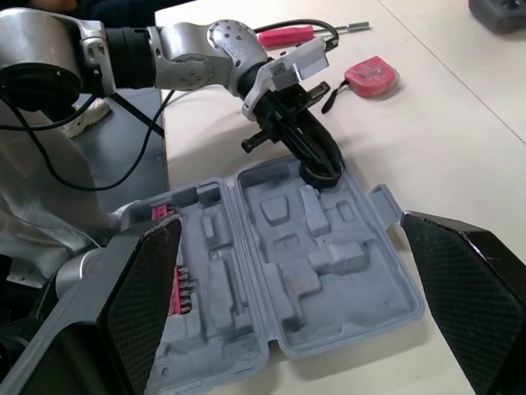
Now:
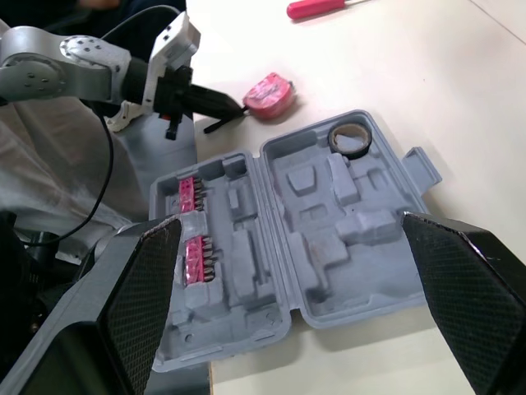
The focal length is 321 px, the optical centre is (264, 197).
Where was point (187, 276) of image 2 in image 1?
hidden
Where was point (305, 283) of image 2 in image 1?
[281, 313]
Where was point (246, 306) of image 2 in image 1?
[223, 337]
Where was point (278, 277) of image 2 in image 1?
[255, 308]
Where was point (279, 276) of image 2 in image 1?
[256, 307]
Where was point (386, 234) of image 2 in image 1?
[355, 264]
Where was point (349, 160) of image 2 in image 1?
[320, 193]
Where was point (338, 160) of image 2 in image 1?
[309, 192]
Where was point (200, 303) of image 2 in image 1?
[177, 336]
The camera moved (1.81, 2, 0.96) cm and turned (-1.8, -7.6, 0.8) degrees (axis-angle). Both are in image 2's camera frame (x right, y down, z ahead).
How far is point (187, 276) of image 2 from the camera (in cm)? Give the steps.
In image 1: hidden, so can't triangulate
Estimated depth: about 28.5 cm
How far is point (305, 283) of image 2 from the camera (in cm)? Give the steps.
In image 1: (281, 313)
Lens distortion: small
With the camera's turn undone = (281, 313) rotated by (1.8, 7.6, -0.8) degrees = (325, 303)
Parallax in x = 325 - 305 = 20 px
Pixels from centre = 325 - 264 = 61 px
Depth = (focal length * move right - pixels from centre * move ahead) / parallax = (321 * 1.81 - 61 * 0.96) / 20 = (581.01 - 58.56) / 20 = 522.45 / 20 = 26.1 cm
